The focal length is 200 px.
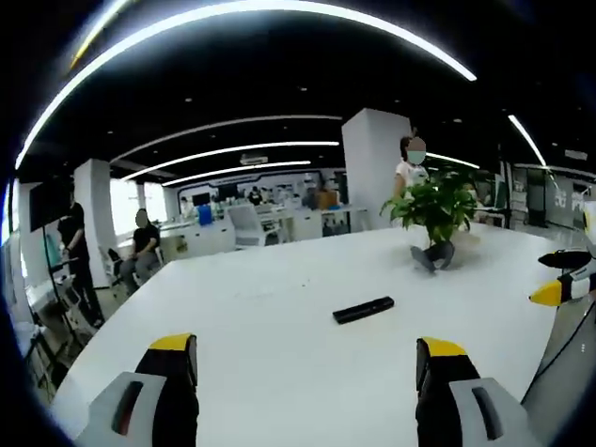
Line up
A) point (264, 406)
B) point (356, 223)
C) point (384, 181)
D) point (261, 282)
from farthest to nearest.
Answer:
point (356, 223), point (384, 181), point (261, 282), point (264, 406)

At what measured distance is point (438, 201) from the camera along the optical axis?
54.6cm

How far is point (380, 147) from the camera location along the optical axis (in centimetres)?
269.9

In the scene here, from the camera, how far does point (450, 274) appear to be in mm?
469

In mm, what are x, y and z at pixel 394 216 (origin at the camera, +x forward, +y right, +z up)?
(650, 342, 29)

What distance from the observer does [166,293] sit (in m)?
0.580

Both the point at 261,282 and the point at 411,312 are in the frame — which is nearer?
the point at 411,312

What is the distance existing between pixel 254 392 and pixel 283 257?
26.20 inches

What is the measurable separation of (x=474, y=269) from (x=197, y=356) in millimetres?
810

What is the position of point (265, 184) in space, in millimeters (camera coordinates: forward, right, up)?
(4588, -766, 922)

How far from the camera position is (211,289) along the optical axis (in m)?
0.604

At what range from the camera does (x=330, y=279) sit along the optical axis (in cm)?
59.7

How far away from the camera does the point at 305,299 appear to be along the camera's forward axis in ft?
1.623

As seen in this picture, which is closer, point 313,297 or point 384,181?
point 313,297

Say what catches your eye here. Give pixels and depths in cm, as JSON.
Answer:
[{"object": "large white tabletop", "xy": [253, 317], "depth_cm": 42.8}, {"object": "black remote control", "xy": [365, 310], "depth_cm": 39.4}, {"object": "potted green plant", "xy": [436, 206], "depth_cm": 55.0}]

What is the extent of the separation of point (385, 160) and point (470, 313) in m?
2.878

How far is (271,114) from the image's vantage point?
2932 mm

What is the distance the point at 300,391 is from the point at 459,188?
78.9 centimetres
